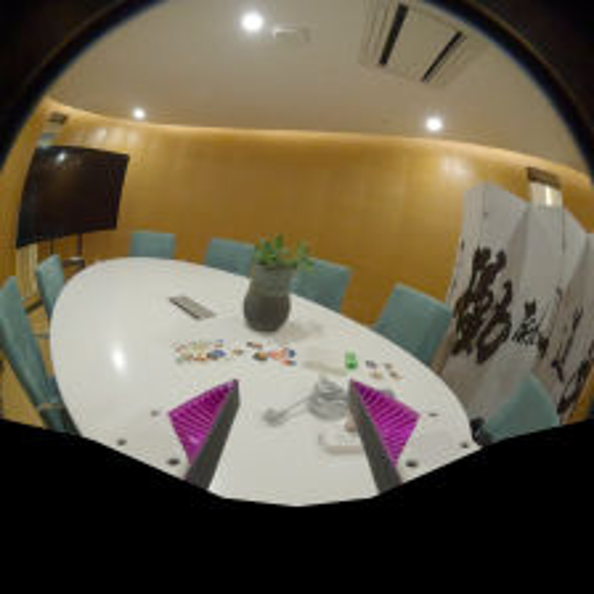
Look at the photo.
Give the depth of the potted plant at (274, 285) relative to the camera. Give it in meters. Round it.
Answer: 0.90 metres
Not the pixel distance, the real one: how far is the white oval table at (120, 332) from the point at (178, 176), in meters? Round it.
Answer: 3.09 metres
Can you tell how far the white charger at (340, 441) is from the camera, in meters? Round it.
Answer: 0.44 metres
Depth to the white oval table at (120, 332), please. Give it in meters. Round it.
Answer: 0.67 metres
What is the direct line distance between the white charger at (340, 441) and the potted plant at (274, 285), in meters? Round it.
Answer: 0.61 metres
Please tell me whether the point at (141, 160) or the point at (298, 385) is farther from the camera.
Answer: the point at (141, 160)
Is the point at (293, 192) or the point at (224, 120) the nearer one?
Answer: the point at (224, 120)
